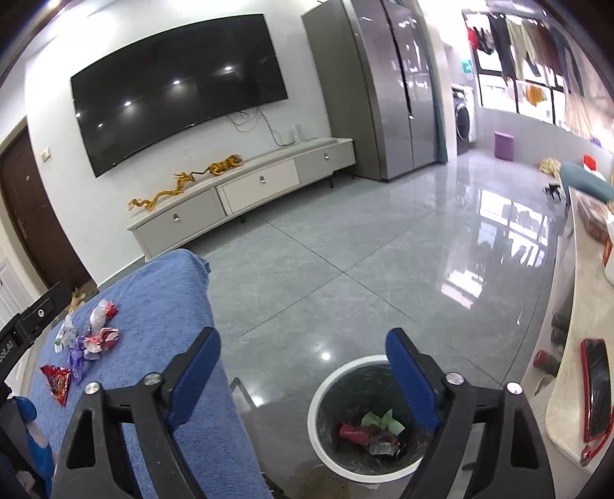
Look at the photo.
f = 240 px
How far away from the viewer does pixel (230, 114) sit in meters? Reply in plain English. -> Roughly 1.440 meters.
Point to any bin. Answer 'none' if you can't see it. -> (326, 388)
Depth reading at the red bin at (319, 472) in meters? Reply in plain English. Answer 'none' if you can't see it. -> none
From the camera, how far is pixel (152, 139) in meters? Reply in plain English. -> About 1.177 meters.
